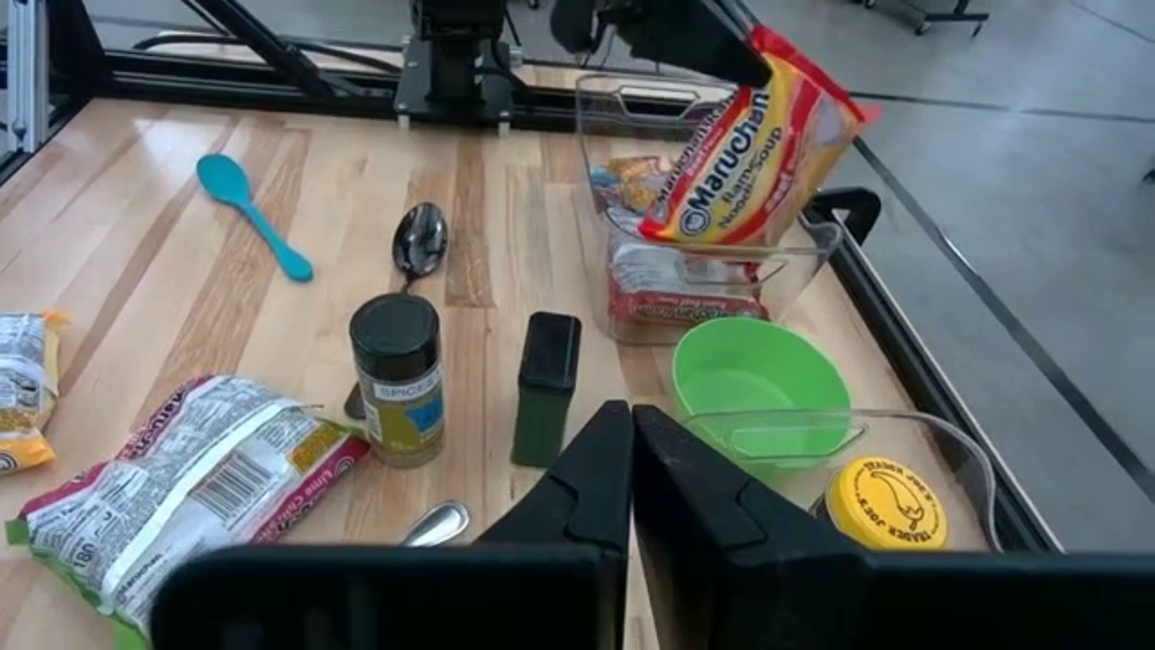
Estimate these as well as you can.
To reach the spice jar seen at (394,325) starting at the snack packet seen at (29,331), which would be the wrong way to move in the image, left or right?
=> left
Would shifting the spice jar to the left, in the camera's view, reduce its clearance from the snack packet seen at (29,331)?
=> yes
Does the green bowl seen at (751,369) lie within pixel columns width / 2 to width?
=> yes
